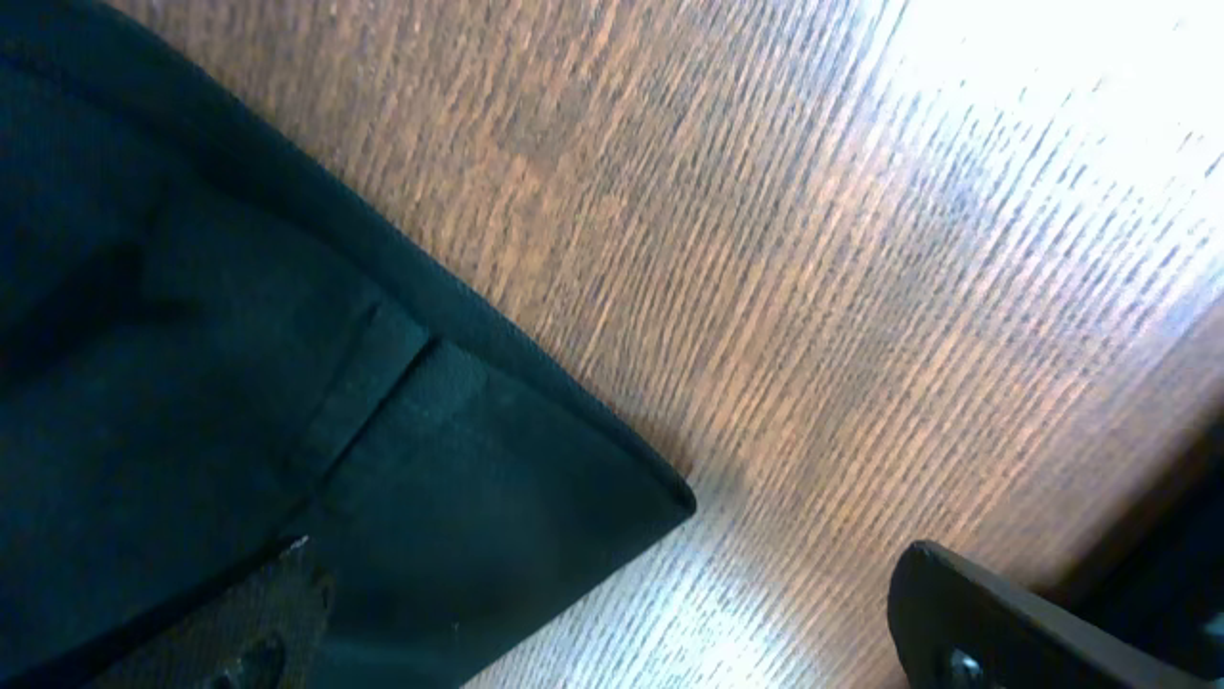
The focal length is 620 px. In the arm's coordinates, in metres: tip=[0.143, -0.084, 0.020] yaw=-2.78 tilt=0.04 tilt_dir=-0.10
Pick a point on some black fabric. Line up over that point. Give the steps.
Black fabric: at (270, 385)
Where the gripper would land: (612, 454)
Gap right in the image ≈ -0.067 m
Gap up in the image ≈ 0.013 m
Image right, in the arm's axes = (cos(yaw), sin(yaw)) = (cos(-2.78), sin(-2.78)) = (-0.935, -0.354)
Image up, in the arm's axes = (-sin(yaw), cos(yaw)) = (0.354, -0.935)
Move = gap right * image right + gap up * image up = -0.067 * (-0.935, -0.354) + 0.013 * (0.354, -0.935) = (0.067, 0.012) m
Goal = tip + move = (0.143, -0.084) + (0.067, 0.012) = (0.210, -0.072) m
Length of the move = sqrt(0.067^2 + 0.012^2) = 0.068 m
Already lined up (within 0.02 m)? 0.068 >= 0.02, so no
